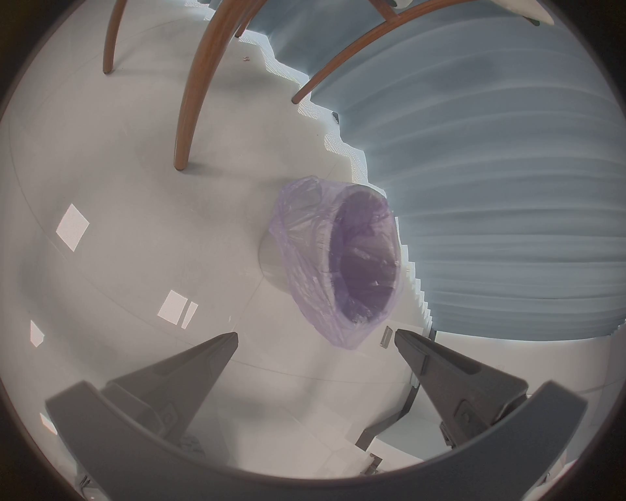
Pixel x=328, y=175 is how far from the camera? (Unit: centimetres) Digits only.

56

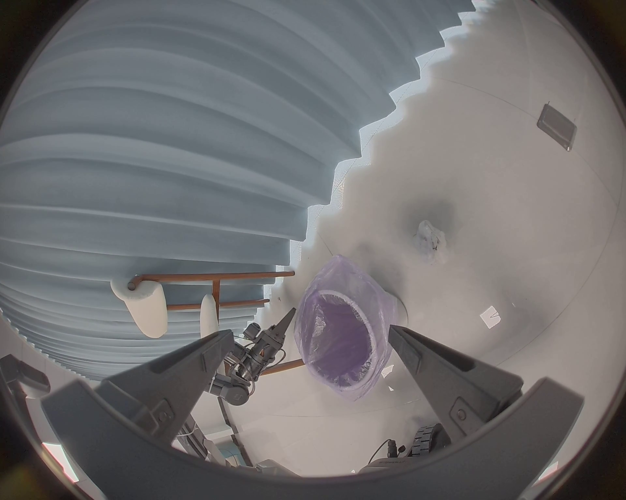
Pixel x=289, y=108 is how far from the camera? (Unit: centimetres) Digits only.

38

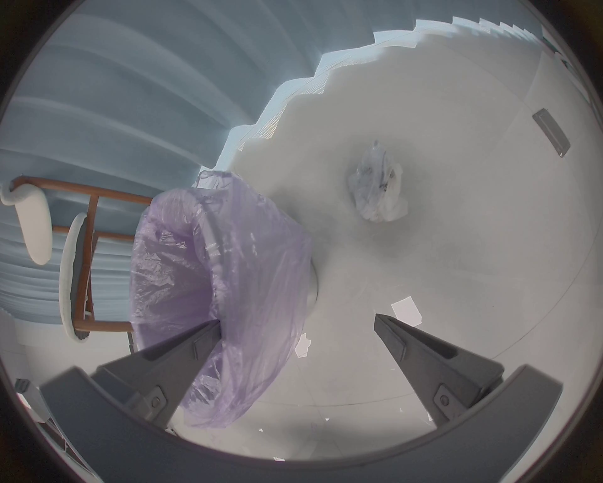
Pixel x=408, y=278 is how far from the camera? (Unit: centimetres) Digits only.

24

